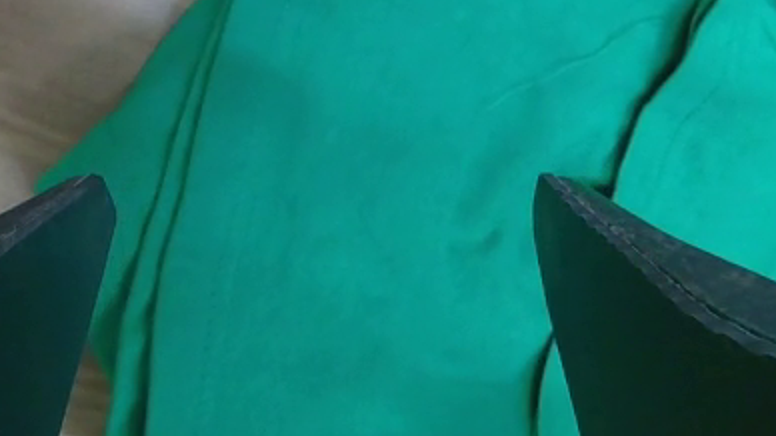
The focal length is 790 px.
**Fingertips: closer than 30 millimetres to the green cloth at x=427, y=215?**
nope

